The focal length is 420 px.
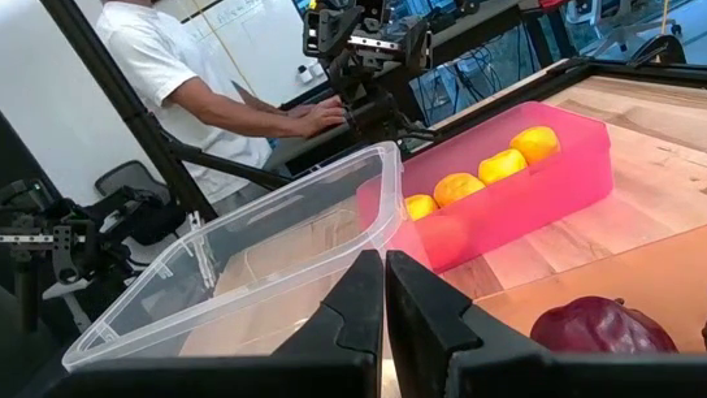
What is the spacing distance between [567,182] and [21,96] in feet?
10.648

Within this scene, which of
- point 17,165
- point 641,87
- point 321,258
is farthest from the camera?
point 17,165

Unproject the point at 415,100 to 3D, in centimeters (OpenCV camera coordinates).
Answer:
(14.9, -23.6, 101.8)

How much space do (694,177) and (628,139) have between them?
4.73 inches

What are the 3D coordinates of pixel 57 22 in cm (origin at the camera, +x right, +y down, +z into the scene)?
(-47.1, -28.0, 66.1)

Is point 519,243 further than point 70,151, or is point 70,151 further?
point 70,151

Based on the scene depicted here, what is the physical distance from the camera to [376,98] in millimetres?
698

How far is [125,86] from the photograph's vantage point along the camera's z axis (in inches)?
27.98

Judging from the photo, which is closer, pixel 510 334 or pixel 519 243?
pixel 510 334

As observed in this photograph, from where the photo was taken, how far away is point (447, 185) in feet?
1.549

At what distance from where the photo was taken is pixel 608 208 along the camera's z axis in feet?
1.274

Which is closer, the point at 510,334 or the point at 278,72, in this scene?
the point at 510,334

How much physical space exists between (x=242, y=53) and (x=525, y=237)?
3.406 metres

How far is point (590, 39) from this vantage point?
3268 mm

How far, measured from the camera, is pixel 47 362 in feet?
5.944

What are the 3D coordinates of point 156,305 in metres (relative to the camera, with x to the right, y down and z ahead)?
(-0.174, 0.093, 0.370)

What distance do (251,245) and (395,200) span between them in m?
0.227

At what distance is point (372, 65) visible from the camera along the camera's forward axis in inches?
22.69

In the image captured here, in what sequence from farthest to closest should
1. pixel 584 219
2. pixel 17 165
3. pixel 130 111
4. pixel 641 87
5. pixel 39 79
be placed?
pixel 39 79, pixel 17 165, pixel 130 111, pixel 641 87, pixel 584 219

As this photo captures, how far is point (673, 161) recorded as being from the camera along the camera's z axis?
401 millimetres

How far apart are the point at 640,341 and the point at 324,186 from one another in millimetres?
269

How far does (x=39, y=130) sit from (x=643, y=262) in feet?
10.879

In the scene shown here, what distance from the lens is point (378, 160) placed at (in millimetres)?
380
